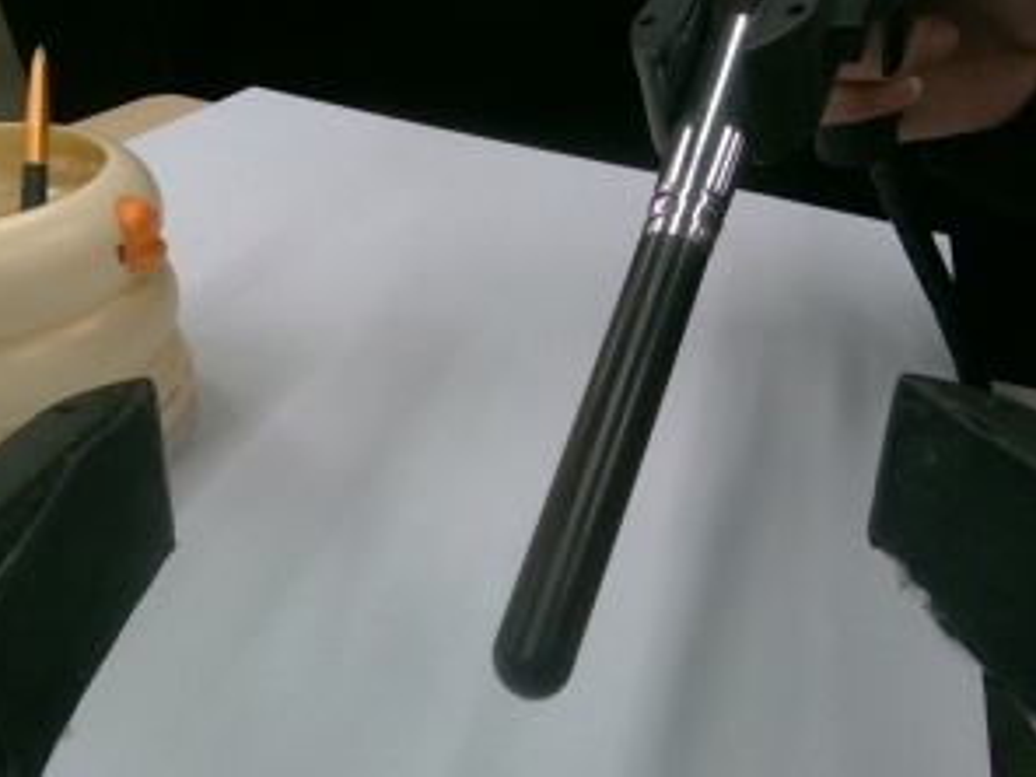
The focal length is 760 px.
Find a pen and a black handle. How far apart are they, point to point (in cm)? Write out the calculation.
Pen: at (36, 110), depth ≈ 25.1 cm
Black handle: at (547, 617), depth ≈ 10.7 cm
Gap in the image plane ≈ 19.1 cm
Depth gap = 25.1 - 10.7 = 14.4 cm
Total distance = √(gap in the image plane² + depth gap²) = √(19.1² + 14.4²) = 23.9 cm
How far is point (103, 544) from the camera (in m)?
0.07
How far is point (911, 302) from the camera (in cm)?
38.6
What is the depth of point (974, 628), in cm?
7.7
